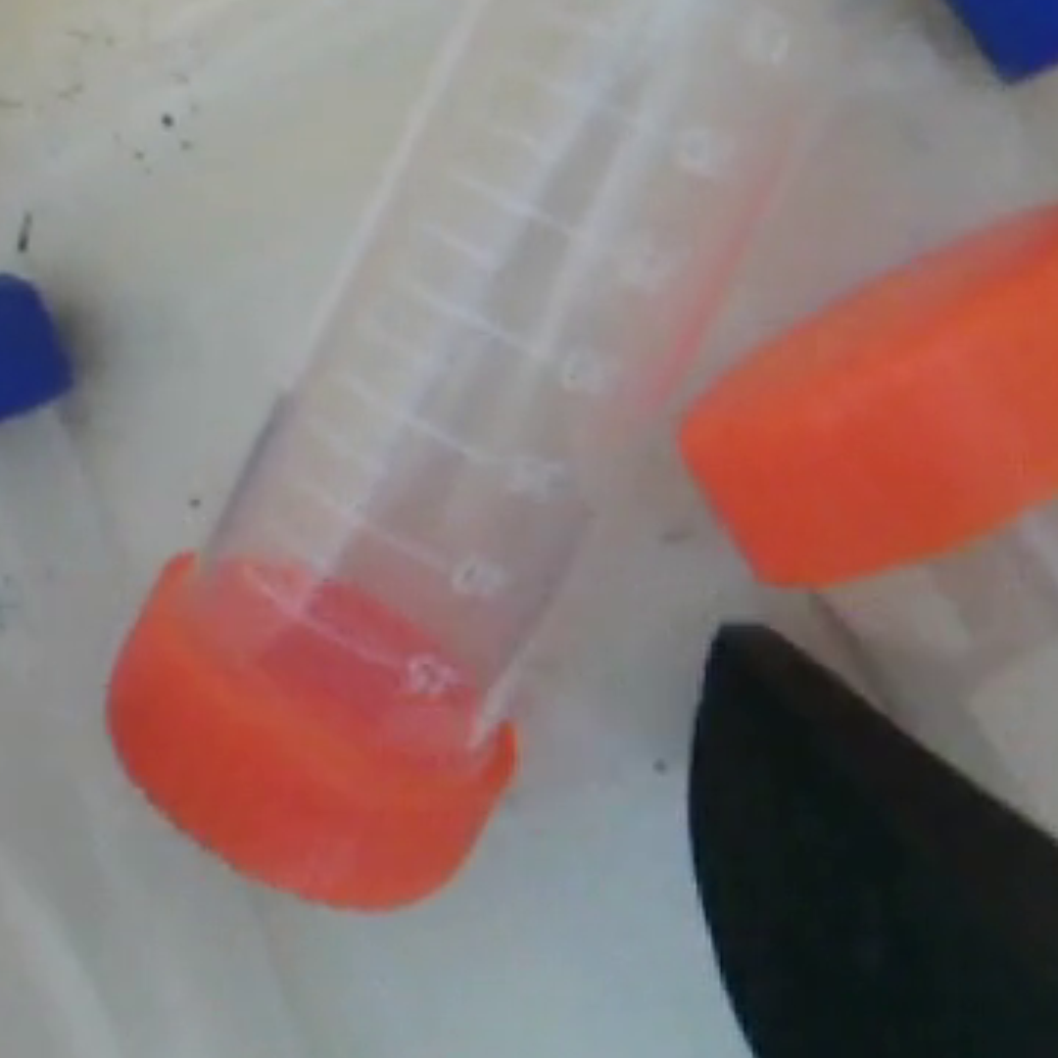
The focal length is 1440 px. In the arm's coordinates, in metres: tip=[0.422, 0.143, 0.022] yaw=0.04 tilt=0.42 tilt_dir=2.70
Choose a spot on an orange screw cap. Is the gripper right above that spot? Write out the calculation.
Orange screw cap: at (312, 762)
Where the gripper would land: (336, 728)
Error right in the image ≈ 0.001 m
Error up in the image ≈ 0.001 m
Image right, in the arm's axes = (cos(yaw), sin(yaw)) = (cos(0.04), sin(0.04)) = (0.999, 0.040)
Image up, in the arm's axes = (-sin(yaw), cos(yaw)) = (-0.040, 0.999)
Move = error right · image right + error up · image up = 0.001 · (0.999, 0.040) + 0.001 · (-0.040, 0.999) = (0.001, 0.001) m
Goal = tip + move = (0.422, 0.143) + (0.001, 0.001) = (0.423, 0.144) m
Length of the move = √(0.001² + 0.001²) = 0.001 m
Lined up (within 0.02 m)? 0.001 < 0.02, so yes
